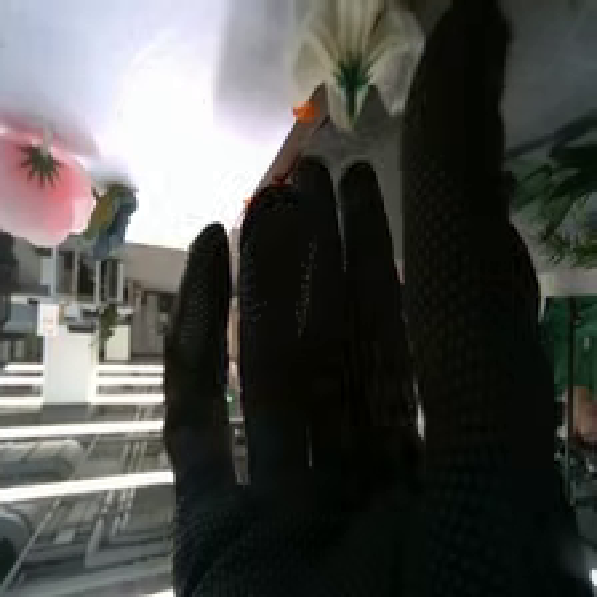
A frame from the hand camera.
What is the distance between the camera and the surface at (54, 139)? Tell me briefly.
Close to 188mm.
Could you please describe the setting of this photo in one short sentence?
It appears to be a large indoor space with bright strip lights, seen upside down.
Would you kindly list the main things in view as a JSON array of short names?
["black textured glove-like hand", "pink flower", "white flower", "blue-and-yellow flower", "green leaves", "strip lights"]
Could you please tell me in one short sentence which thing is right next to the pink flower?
A smaller blue-and-yellow flower is right next to the pink flower.
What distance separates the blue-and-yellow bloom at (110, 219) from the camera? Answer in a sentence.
Its depth is about 236mm.
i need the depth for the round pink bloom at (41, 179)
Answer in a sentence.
The round pink bloom at (41, 179) sits about 177mm away.
